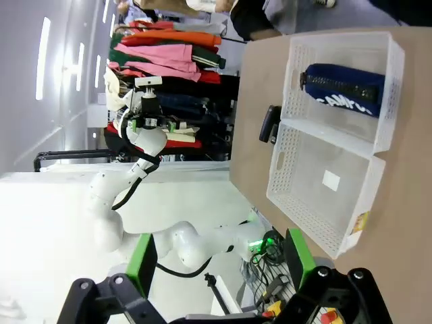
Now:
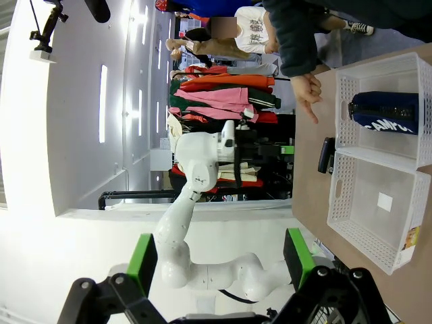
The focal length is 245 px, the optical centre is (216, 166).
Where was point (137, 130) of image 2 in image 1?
[75, 85]
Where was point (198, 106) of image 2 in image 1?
[138, 62]
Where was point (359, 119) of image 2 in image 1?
[311, 90]
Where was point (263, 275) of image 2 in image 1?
[199, 242]
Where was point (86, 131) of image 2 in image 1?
[22, 87]
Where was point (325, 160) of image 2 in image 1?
[268, 129]
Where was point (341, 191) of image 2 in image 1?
[283, 163]
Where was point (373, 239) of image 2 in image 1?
[316, 218]
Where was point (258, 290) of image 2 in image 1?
[195, 257]
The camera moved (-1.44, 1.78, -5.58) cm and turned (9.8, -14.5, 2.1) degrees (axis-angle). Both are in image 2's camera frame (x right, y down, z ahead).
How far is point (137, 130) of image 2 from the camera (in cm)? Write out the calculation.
In image 1: (75, 85)
Lens distortion: too large to triangulate
Estimated depth ≈ 484.6 cm
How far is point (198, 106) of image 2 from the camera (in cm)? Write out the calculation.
In image 1: (138, 62)
Lens distortion: too large to triangulate
Estimated depth ≈ 188.2 cm
